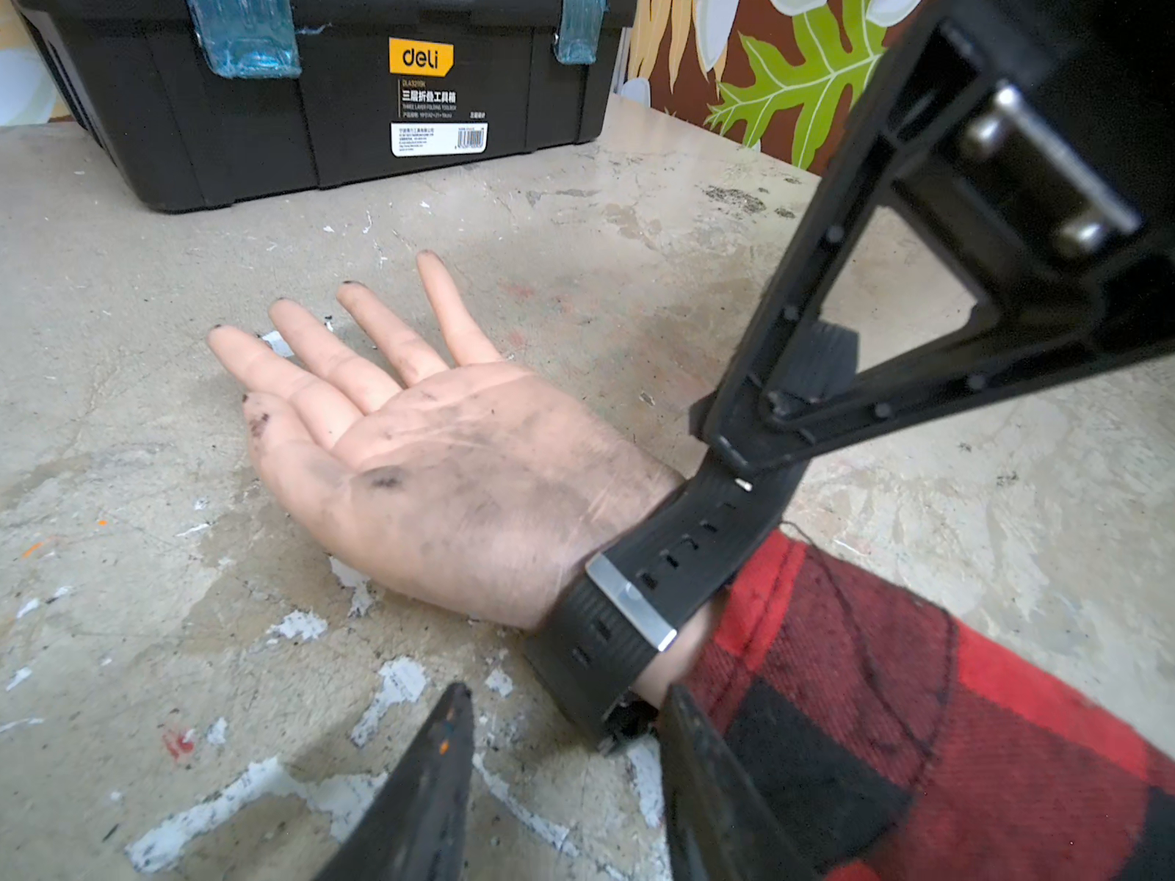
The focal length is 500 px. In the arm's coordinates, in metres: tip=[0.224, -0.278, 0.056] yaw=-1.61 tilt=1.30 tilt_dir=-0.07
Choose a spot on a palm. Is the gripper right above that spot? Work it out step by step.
Palm: at (460, 481)
Going straight down, the gripper lands at: (547, 791)
Offset right in the picture ≈ -0.028 m
Offset up in the picture ≈ 0.048 m
Picture right, in the arm's axes = (cos(yaw), sin(yaw)) = (cos(-1.61), sin(-1.61)) = (-0.039, -0.999)
Picture up, in the arm's axes = (-sin(yaw), cos(yaw)) = (0.999, -0.039)
Move = offset right × picture right + offset up × picture up = -0.028 × (-0.039, -0.999) + 0.048 × (0.999, -0.039) = (0.049, 0.026) m
Goal = tip + move = (0.224, -0.278) + (0.049, 0.026) = (0.273, -0.252) m
Length of the move = √(0.049² + 0.026²) = 0.055 m
Lined up (within 0.02 m)? 0.055 ≥ 0.02, so no
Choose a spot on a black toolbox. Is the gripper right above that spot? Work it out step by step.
Black toolbox: at (205, 139)
Going straight down, the gripper lands at: (547, 791)
Offset right in the picture ≈ -0.209 m
Offset up in the picture ≈ 0.276 m
Picture right, in the arm's axes = (cos(yaw), sin(yaw)) = (cos(-1.61), sin(-1.61)) = (-0.039, -0.999)
Picture up, in the arm's axes = (-sin(yaw), cos(yaw)) = (0.999, -0.039)
Move = offset right × picture right + offset up × picture up = -0.209 × (-0.039, -0.999) + 0.276 × (0.999, -0.039) = (0.284, 0.198) m
Goal = tip + move = (0.224, -0.278) + (0.284, 0.198) = (0.508, -0.080) m
Length of the move = √(0.284² + 0.198²) = 0.346 m
Lined up (within 0.02 m)? 0.346 ≥ 0.02, so no
